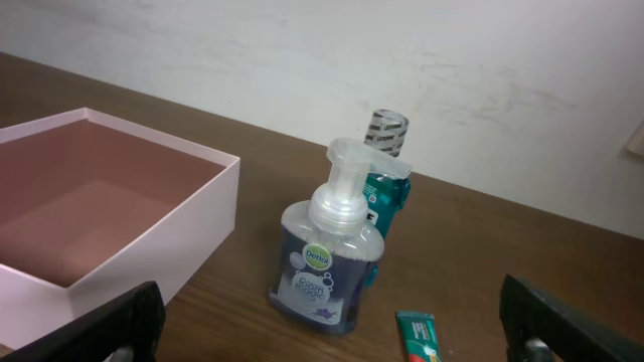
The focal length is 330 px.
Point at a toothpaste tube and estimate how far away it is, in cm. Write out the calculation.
Position in the image: (415, 322)
Edge pixels: (404, 338), (436, 333)
Size in pixels = √((436 − 404)² + (338 − 333)²) = 32 px
Real size ≈ 2.9 cm
Distance = focal length × real size / size in pixels = 330 × 2.9 / 32 = 29.9 cm
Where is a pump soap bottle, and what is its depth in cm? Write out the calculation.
Position in the image: (334, 244)
Edge pixels: (283, 215), (382, 252)
Size in pixels = √((382 − 283)² + (252 − 215)²) = 106 px
Real size ≈ 8.0 cm
Distance = focal length × real size / size in pixels = 330 × 8.0 / 106 = 24.9 cm
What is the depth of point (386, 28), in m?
0.536
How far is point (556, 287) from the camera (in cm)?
40.7
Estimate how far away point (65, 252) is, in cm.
29.5
